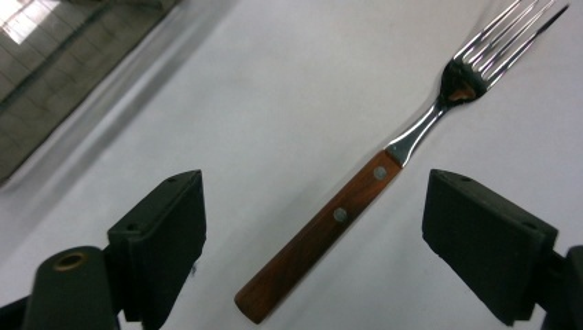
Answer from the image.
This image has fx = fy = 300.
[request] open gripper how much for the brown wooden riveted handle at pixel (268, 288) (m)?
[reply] 0.015 m
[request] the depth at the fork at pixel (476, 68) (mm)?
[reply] 154 mm
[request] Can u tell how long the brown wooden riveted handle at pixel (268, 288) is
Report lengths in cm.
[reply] 9.7 cm
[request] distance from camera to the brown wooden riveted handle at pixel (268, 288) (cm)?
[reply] 13.3 cm
